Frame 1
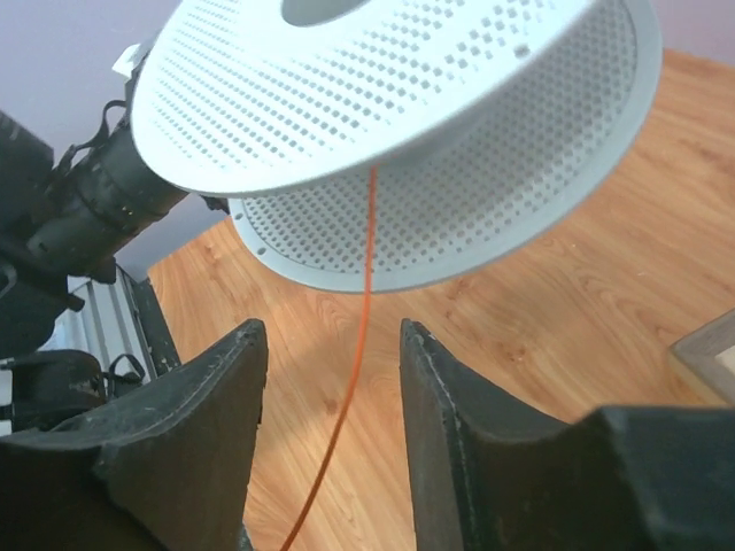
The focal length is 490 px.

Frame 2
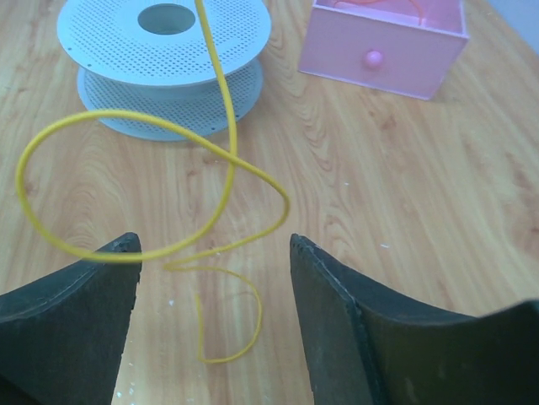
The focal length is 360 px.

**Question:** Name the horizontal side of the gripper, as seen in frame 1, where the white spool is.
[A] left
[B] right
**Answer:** B

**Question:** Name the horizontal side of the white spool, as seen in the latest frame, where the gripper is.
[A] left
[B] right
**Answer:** B

